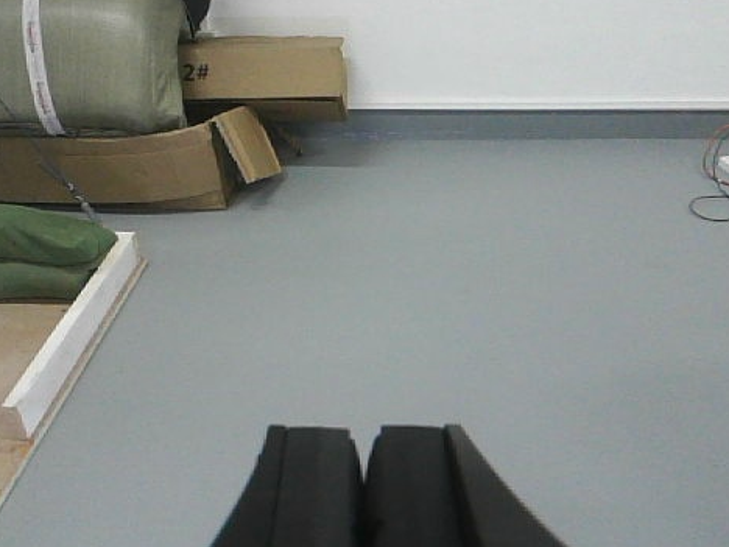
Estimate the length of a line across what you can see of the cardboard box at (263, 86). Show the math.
Real span: about 24.8 cm
Edge pixels: (263, 38), (263, 117)
Apparent span = 117 - 38 = 79 px
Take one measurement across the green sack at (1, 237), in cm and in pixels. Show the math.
Real span: about 12.6 cm
Edge pixels: (1, 258), (3, 205)
Apparent span = sqrt((3 - 1)^2 + (258 - 205)^2) = 53 px
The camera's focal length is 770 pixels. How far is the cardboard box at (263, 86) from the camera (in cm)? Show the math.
Depth = focal length * real span / apparent span = 770 * 24.8 / 79 = 241.7 cm
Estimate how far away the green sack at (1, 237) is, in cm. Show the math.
Depth = focal length * real span / apparent span = 770 * 12.6 / 53 = 183.1 cm
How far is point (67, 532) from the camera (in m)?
1.255
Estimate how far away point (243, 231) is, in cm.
212.6
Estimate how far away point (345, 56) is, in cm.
255.5
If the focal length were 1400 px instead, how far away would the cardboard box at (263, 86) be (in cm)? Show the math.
Depth = focal length * real span / apparent span = 1400 * 24.8 / 79 = 439.5 cm
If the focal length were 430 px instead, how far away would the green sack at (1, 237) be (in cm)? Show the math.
Depth = focal length * real span / apparent span = 430 * 12.6 / 53 = 102.2 cm
